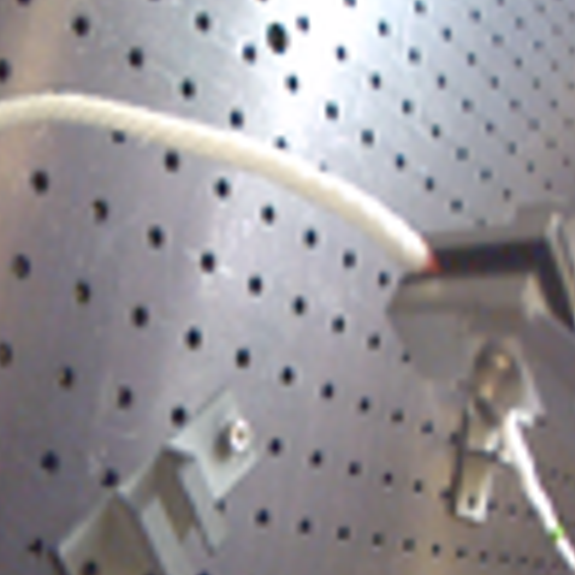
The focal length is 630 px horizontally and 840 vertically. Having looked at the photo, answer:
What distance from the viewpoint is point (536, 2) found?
0.419 m

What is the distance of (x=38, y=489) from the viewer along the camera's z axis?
0.212 metres

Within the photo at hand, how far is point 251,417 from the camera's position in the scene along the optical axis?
0.268m

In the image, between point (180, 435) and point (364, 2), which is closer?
point (180, 435)

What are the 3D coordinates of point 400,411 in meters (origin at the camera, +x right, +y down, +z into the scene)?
(0.060, 0.049, 0.324)

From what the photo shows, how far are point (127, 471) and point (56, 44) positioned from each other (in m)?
0.126

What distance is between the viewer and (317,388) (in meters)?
0.290

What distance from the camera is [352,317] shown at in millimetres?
303

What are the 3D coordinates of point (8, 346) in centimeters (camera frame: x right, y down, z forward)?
(-10.3, 1.6, 21.4)

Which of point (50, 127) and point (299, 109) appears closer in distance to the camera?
point (50, 127)

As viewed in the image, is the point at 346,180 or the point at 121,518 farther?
the point at 346,180

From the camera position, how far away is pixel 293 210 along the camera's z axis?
11.14 inches

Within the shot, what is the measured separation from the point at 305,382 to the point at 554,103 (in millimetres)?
276

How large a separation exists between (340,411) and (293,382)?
0.102 feet

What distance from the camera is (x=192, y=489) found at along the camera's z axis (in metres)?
0.221

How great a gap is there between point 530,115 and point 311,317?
0.725 ft

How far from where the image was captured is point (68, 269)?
8.70 inches

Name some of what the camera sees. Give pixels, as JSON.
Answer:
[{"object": "white cable", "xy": [168, 133]}]
